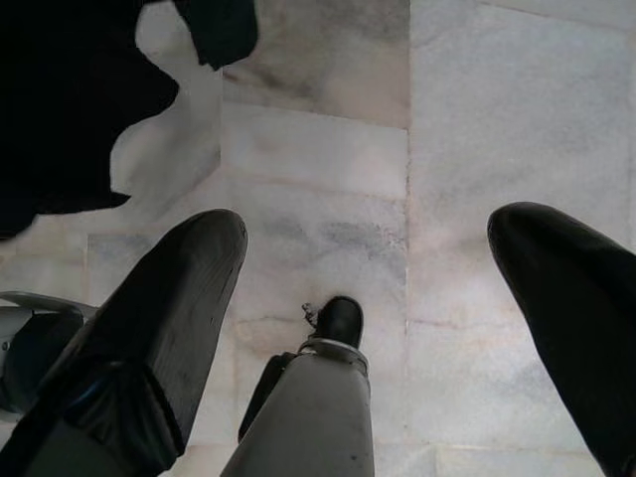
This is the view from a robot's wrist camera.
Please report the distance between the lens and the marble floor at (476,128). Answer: Somewhere near 60.6 cm.
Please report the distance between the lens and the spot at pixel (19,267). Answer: Somewhere near 69.4 cm.
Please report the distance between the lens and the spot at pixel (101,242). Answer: Somewhere near 67.1 cm.
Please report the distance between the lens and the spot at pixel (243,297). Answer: Somewhere near 64.0 cm.
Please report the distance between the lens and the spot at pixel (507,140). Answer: Somewhere near 60.2 cm.
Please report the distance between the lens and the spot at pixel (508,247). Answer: Somewhere near 9.4 cm.
